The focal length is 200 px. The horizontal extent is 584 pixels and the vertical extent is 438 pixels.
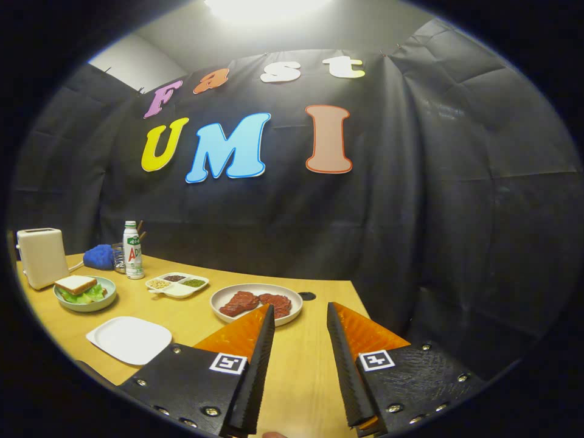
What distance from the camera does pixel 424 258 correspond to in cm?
50.3

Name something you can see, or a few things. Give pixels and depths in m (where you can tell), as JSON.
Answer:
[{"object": "leafy greens", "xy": [89, 294]}, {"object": "toaster", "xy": [42, 257]}, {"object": "empty white plate", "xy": [129, 339]}, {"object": "counter", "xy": [198, 313], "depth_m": 0.347}]

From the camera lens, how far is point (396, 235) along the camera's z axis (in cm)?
54.4

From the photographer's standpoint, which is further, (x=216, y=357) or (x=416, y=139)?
(x=416, y=139)

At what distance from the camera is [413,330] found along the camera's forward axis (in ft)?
1.541

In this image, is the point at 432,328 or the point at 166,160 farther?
the point at 166,160

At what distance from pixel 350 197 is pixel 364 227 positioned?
0.399 ft

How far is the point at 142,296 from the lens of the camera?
1.184 ft

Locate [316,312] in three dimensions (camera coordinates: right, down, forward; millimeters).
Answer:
(49, 227, 377)

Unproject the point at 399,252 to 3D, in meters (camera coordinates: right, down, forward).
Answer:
(0.325, 0.115, 0.534)

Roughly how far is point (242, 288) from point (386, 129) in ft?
2.448

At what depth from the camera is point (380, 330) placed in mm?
92

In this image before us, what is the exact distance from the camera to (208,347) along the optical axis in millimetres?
76

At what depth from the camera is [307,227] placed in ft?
2.098

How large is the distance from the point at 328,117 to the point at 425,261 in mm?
659

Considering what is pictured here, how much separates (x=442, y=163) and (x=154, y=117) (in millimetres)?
1426

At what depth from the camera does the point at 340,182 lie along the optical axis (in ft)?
2.060

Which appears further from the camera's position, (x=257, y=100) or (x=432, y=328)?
(x=257, y=100)
